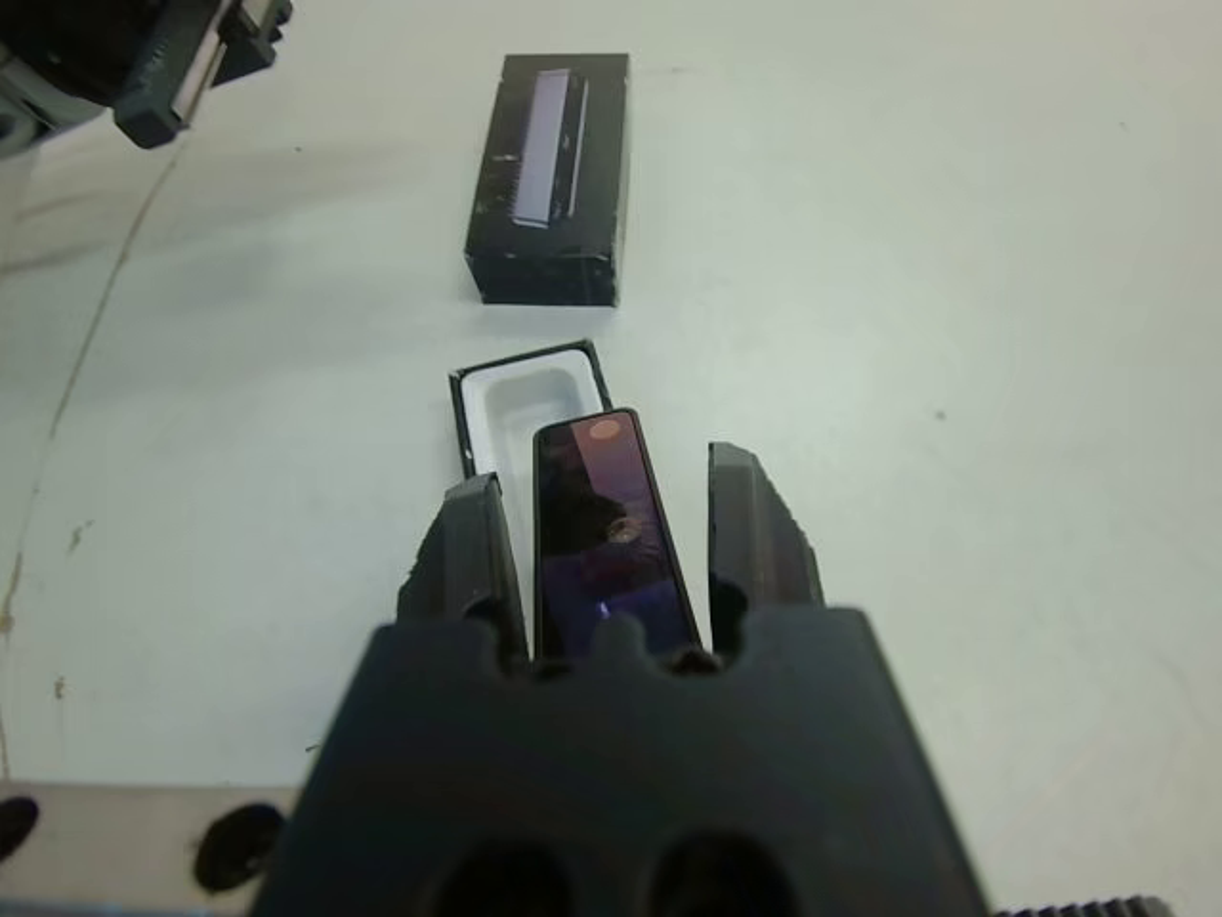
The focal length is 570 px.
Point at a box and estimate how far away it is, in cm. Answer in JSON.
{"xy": [545, 237], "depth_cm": 19.7}
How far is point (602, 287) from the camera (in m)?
0.206
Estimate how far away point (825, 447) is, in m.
0.191
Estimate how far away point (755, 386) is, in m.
0.201
